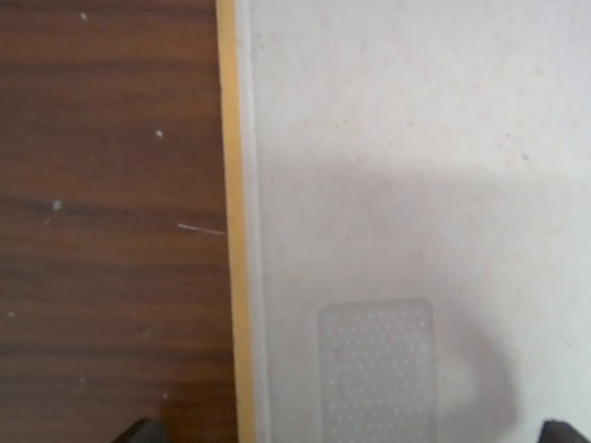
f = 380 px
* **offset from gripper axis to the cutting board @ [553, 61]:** Right: 5 cm / up: 8 cm
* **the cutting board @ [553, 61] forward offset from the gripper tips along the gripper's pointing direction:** 4 cm
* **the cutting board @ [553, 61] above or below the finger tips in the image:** Above
